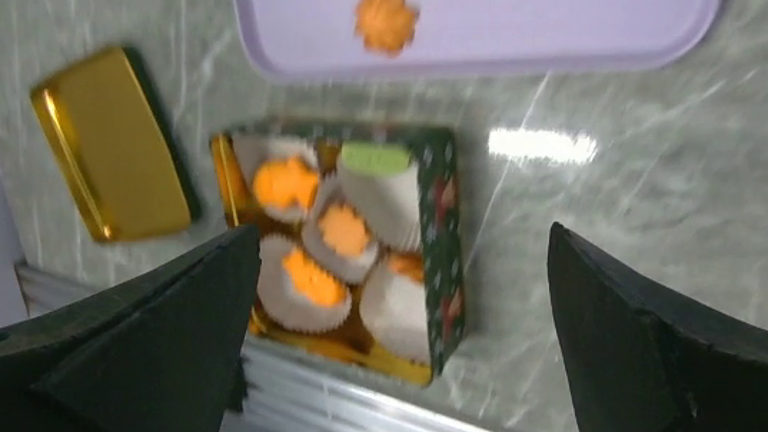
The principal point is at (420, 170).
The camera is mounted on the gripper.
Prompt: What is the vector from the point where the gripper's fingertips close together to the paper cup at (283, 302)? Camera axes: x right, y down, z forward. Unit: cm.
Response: -10.5, 8.9, 30.6

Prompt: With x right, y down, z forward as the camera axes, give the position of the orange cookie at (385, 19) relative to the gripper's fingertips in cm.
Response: -1.6, -11.1, 19.7

